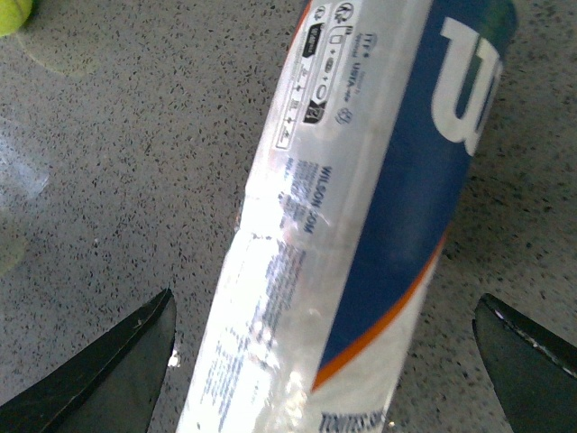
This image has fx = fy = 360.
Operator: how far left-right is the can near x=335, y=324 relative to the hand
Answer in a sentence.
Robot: Centering the tool tip on the can near x=335, y=324 calls for a sideways translation of 0.5 centimetres to the right.
